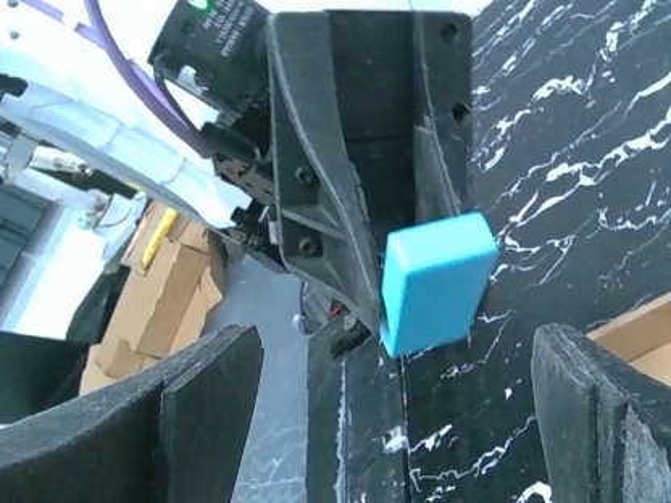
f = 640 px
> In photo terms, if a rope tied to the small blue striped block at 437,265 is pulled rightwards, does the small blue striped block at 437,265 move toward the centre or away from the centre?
Away from the centre.
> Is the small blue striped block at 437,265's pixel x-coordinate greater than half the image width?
Yes.
